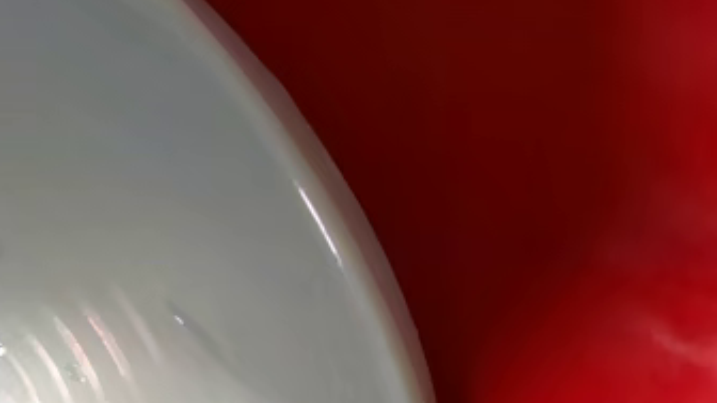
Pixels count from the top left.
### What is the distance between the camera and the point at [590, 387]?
Maybe 8.7 cm.

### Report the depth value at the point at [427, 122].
I'd say 8.3 cm.

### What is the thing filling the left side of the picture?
It is a glossy, pale grey-white object with a rounded rim, which looks like a plate or bowl.

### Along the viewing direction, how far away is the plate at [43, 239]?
The camera is 11.0 cm from the plate at [43, 239].

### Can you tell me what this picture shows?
It is a close-up of the curved edge of a shiny, pale grey-white object, possibly a plate or bowl, against a blurry red background.

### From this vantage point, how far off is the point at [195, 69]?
Depth: 9.1 cm.

